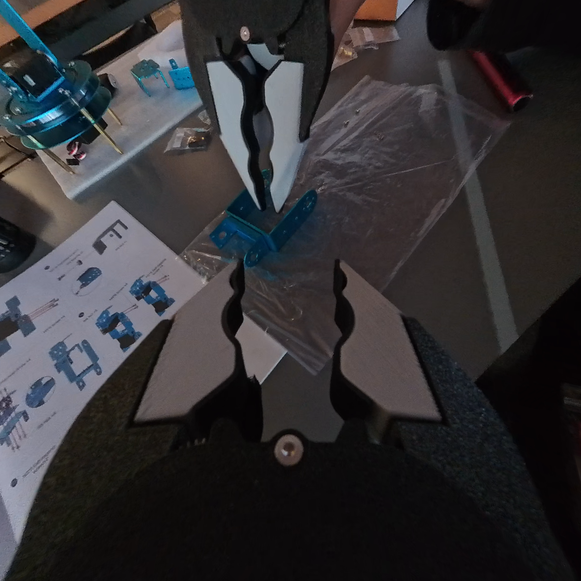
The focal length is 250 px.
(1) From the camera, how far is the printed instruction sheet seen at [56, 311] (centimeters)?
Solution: 25.3
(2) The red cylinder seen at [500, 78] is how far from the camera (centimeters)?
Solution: 24.2
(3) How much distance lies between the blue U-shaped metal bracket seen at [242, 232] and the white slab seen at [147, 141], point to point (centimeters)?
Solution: 24.0
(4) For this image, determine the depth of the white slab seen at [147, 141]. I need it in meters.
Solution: 0.341
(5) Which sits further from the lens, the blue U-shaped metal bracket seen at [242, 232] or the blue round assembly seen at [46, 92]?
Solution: blue round assembly
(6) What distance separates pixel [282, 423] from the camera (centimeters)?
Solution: 17.4
